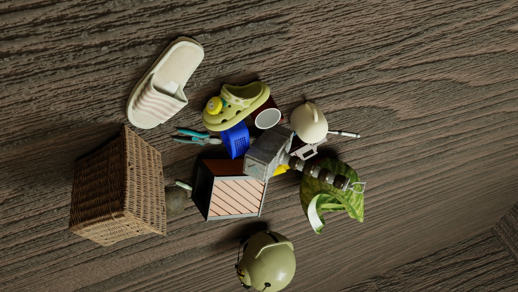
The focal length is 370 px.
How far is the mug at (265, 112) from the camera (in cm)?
99.5
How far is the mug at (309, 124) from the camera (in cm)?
108.9
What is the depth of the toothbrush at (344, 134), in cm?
126.2
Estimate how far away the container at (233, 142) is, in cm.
101.7
